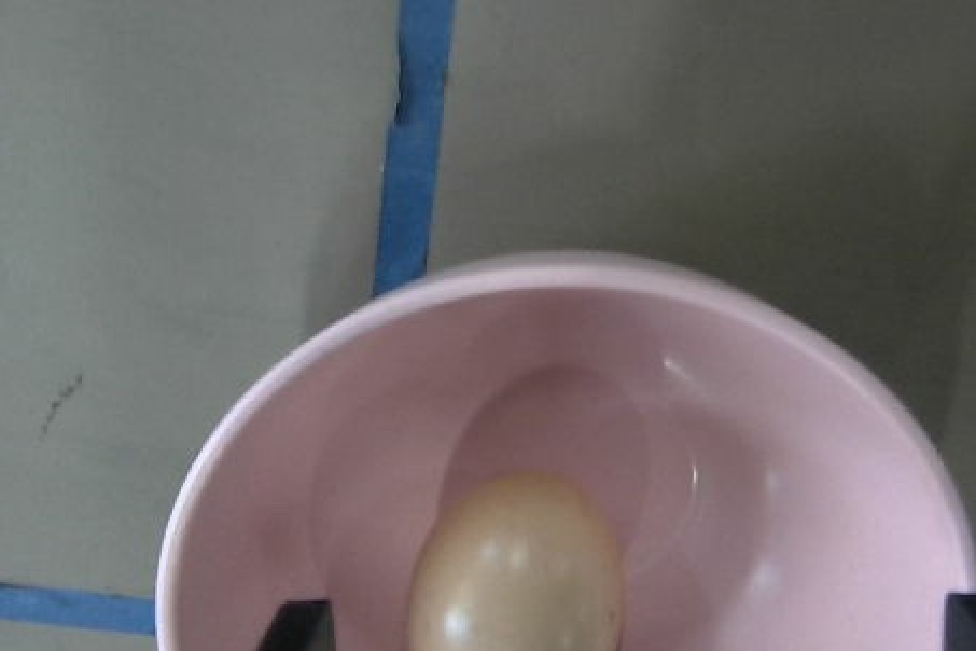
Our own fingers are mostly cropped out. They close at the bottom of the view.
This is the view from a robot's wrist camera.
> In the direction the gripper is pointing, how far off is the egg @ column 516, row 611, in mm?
about 32 millimetres
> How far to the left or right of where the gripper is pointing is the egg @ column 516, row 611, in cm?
2.0 centimetres to the left
